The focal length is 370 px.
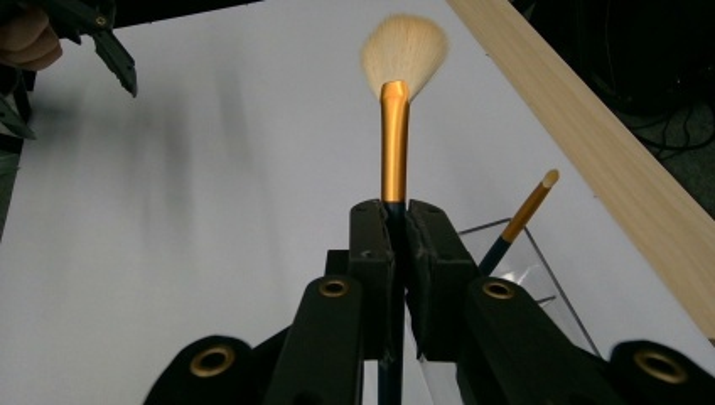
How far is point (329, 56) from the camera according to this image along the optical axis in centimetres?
42.6

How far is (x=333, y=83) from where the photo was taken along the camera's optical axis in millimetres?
401

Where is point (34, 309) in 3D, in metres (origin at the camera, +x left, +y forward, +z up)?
(0.248, 0.280, -0.082)

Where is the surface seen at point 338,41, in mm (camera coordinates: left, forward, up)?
(23, 438, 193)

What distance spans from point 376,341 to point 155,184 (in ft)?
1.077

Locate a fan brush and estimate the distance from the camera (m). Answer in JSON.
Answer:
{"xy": [395, 108], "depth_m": 0.089}

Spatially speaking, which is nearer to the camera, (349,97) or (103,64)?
(349,97)

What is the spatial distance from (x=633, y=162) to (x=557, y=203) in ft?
0.398

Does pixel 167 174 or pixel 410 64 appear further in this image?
pixel 167 174

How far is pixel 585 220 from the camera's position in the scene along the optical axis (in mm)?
306

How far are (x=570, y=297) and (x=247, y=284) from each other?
0.803ft

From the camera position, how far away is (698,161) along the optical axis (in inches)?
51.86

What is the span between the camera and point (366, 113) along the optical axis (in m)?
0.377

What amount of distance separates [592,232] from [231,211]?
304mm

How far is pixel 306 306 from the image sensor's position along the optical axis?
0.063 metres

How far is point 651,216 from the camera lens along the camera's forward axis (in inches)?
13.05

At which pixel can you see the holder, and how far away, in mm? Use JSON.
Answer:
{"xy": [540, 277], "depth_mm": 185}

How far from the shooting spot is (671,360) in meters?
0.051

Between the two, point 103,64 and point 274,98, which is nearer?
point 274,98
